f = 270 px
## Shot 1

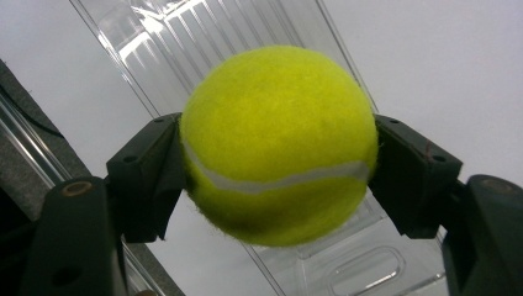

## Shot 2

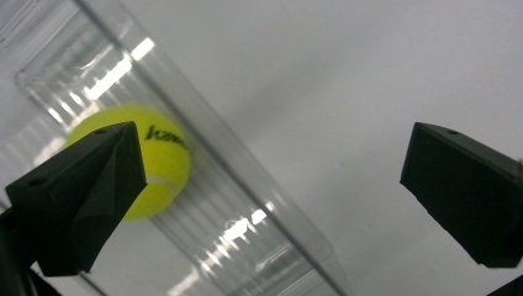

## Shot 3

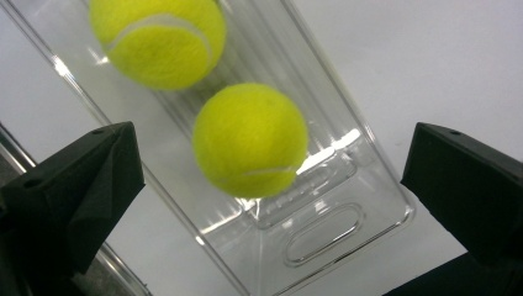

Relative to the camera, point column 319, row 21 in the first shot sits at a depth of 19.2 centimeters.
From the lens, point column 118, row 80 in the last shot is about 18.8 centimeters away.
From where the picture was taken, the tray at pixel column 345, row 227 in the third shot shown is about 21.2 centimeters away.
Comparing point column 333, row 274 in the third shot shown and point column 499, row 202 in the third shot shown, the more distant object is point column 333, row 274 in the third shot shown.
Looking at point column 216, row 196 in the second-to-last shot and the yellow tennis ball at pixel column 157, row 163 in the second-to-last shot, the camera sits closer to the yellow tennis ball at pixel column 157, row 163 in the second-to-last shot.
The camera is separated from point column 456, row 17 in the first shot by 19.1 centimeters.
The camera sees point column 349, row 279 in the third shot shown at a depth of 22.3 centimeters.
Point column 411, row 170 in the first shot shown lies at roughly 8.2 centimeters from the camera.
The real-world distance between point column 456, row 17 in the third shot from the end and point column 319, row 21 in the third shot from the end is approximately 9.9 centimeters.
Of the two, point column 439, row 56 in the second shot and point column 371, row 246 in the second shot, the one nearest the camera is point column 439, row 56 in the second shot.
